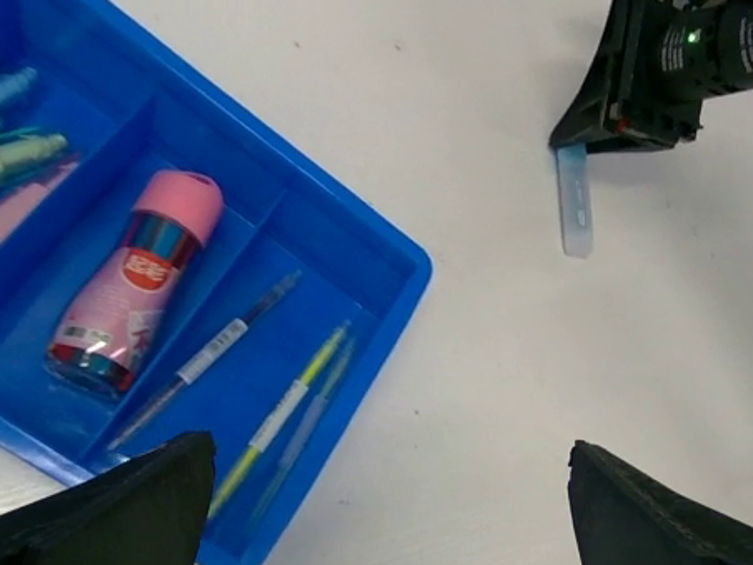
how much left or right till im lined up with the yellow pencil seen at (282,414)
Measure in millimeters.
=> Left by 71 mm
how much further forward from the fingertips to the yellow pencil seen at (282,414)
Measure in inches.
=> 5.7 in
